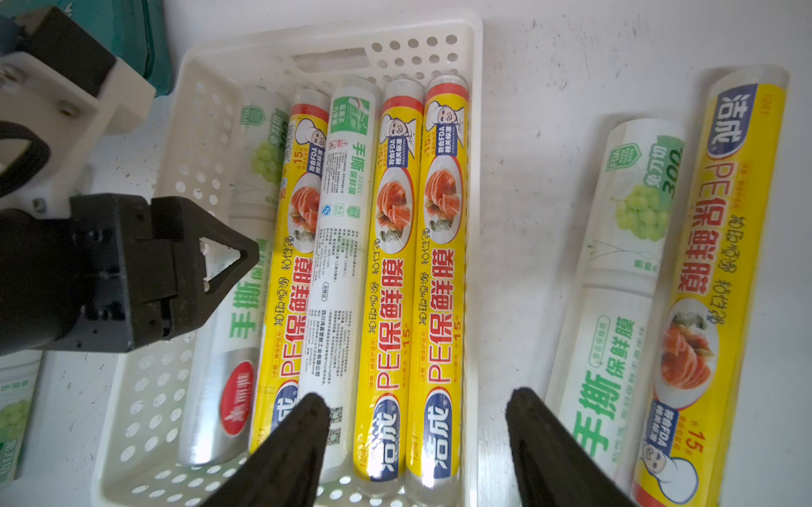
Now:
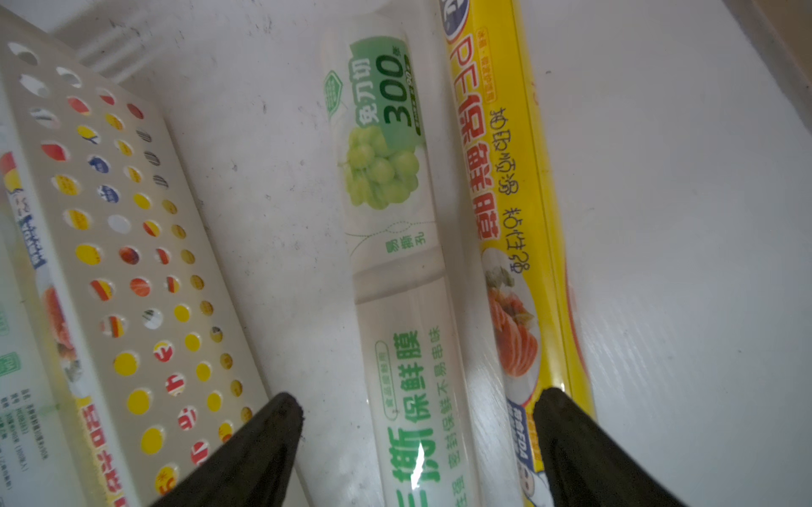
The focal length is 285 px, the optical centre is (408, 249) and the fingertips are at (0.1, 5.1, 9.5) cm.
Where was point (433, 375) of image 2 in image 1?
[632, 355]
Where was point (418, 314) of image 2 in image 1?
[637, 313]
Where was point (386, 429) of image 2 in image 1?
[584, 370]
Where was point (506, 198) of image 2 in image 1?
[722, 273]
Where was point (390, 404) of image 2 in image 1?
[596, 357]
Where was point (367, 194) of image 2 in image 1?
[633, 225]
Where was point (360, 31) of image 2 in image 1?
[666, 129]
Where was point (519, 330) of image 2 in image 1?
[697, 359]
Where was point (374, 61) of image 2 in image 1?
[669, 151]
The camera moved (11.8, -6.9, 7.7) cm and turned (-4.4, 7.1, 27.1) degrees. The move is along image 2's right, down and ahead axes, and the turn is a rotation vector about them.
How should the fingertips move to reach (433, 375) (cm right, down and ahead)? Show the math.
Match in image 1: (632, 355)
Lens distortion: small
Corrected for the turn = (632, 355) rotated by (4.4, -7.1, -27.1) degrees = (594, 230)
Shift in x = 594 − 433 = 161 px
Pixels from centre = 594 − 408 = 186 px
Depth = (focal length × move right − pixels from centre × move ahead) ÷ shift = (285 × 11.8 − 186 × 7.7) ÷ 161 = (3363 − 1432.2) ÷ 161 = 1930.8 ÷ 161 = 12.0 cm
Right of the camera ≈ 1.1 cm
Down from the camera ≈ 5.0 cm
From the fingertips = (right, down, depth) − fingertips = (1.1, 5.0, 12.0) − (0.1, 5.1, 9.5) = (1.0, -0.1, 2.5) cm
Would the fingertips close on that exact spot? no
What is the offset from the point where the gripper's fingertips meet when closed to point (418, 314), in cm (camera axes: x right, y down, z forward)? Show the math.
Match in image 1: (637, 313)
Lens distortion: small
Corrected for the turn = (637, 313) rotated by (4.4, -7.1, -27.1) degrees = (583, 193)
Shift in x = 583 − 418 = 165 px
Pixels from centre = 583 − 408 = 175 px
Depth = (focal length × move right − pixels from centre × move ahead) ÷ shift = (285 × 11.8 − 175 × 7.7) ÷ 165 = (3363 − 1347.5) ÷ 165 = 2015.5 ÷ 165 = 12.2 cm
Right of the camera ≈ 0.5 cm
Down from the camera ≈ 2.6 cm
From the fingertips = (right, down, depth) − fingertips = (0.5, 2.6, 12.2) − (0.1, 5.1, 9.5) = (0.4, -2.5, 2.7) cm
Would the fingertips close on that exact spot? no
